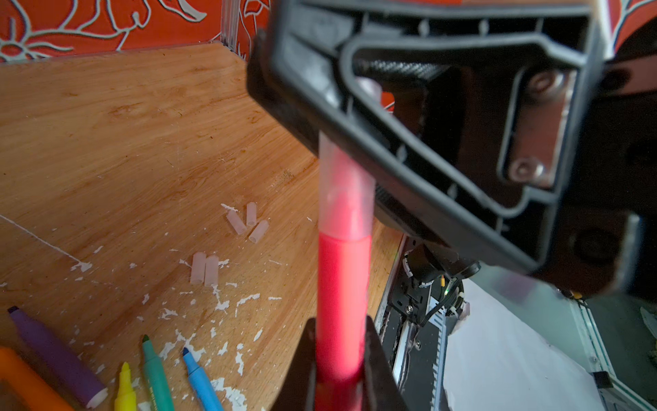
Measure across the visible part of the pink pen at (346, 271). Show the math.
True span ≈ 1.6 cm
Edges: (318, 271), (368, 272)
Span in the image = √((368 - 318)² + (272 - 271)²) = 50 px
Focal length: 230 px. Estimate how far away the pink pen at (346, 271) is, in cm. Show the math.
Depth = focal length · true span / span in the image = 230 · 1.6 / 50 = 7.4 cm
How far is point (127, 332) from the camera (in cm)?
24.7
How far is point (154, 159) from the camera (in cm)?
37.9
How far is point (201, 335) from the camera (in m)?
0.271
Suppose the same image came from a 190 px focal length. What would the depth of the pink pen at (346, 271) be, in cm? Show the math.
Depth = focal length · true span / span in the image = 190 · 1.6 / 50 = 6.1 cm
